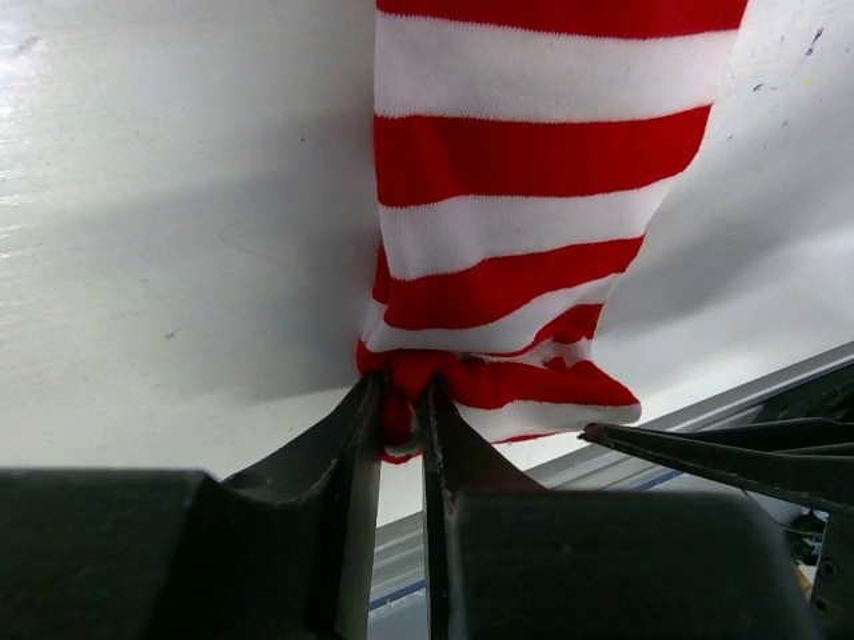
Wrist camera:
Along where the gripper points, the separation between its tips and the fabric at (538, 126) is 1.5cm.
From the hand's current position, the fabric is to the right.
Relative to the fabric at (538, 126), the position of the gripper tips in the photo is lower.
